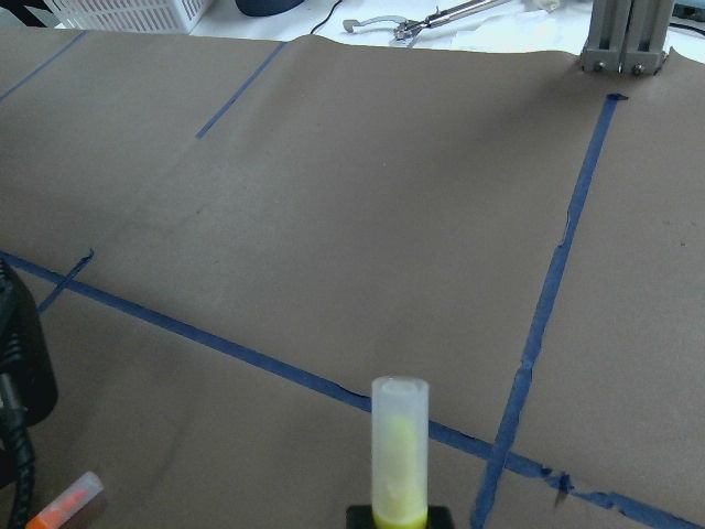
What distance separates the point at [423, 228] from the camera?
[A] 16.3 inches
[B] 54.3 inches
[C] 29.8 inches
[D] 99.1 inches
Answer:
[A] 16.3 inches
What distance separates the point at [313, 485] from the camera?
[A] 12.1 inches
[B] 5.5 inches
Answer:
[A] 12.1 inches
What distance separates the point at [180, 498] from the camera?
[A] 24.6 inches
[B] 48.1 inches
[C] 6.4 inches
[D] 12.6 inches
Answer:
[D] 12.6 inches
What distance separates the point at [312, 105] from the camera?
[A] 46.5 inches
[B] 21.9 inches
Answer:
[B] 21.9 inches
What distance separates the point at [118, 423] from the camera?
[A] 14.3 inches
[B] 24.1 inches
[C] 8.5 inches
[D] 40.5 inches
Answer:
[A] 14.3 inches
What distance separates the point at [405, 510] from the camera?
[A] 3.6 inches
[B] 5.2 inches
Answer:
[B] 5.2 inches
